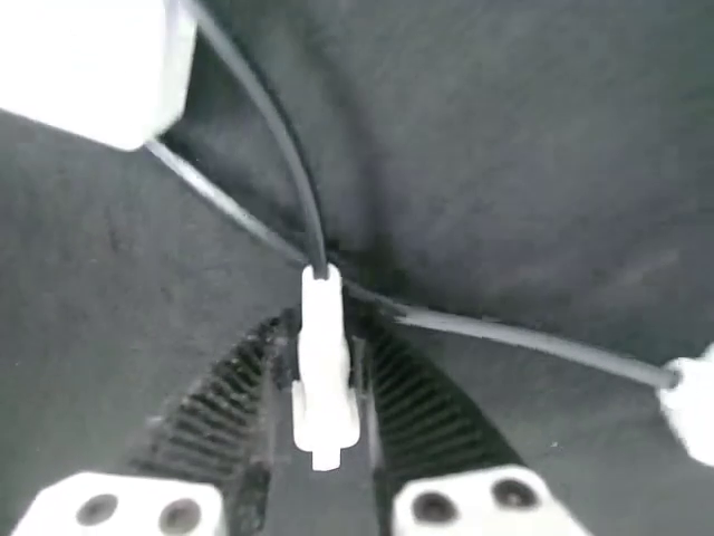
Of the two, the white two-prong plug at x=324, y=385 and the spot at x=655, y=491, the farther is the spot at x=655, y=491.
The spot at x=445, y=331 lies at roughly 0.123 m from the camera.
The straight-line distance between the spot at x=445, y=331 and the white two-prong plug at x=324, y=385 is 0.032 m.
